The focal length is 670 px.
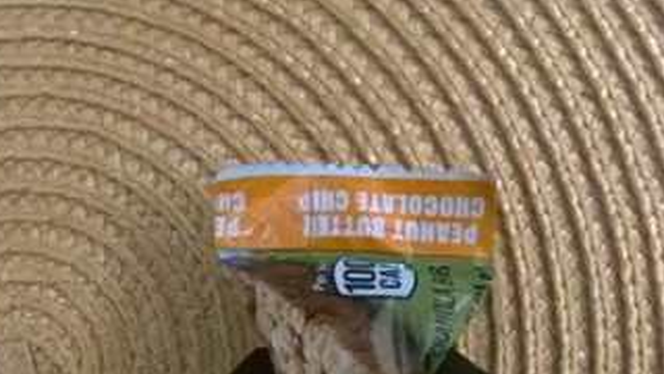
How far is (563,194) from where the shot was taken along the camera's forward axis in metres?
0.109

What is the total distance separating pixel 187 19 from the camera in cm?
11.4

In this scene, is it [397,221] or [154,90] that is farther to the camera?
[154,90]

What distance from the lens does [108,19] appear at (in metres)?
0.114

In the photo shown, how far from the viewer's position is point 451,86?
0.361ft

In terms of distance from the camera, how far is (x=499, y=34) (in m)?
0.111

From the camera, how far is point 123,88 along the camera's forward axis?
0.113 meters

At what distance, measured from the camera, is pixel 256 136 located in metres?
0.111

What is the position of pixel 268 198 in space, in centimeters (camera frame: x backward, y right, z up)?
(-8.8, -0.8, -0.2)

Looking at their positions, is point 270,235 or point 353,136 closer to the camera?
point 270,235

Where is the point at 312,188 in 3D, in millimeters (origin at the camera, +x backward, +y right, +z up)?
(-89, -3, 0)

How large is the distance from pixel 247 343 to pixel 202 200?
0.025 meters

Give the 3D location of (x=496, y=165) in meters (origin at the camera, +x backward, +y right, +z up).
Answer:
(-0.109, 0.026, 0.003)

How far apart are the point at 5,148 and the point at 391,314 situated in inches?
2.87

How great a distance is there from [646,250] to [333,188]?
0.053 m

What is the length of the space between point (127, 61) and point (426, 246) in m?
0.060

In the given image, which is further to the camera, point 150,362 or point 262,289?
point 150,362

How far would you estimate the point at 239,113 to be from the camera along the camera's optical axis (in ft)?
0.365

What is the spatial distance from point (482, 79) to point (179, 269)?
0.187ft

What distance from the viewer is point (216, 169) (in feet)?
0.362
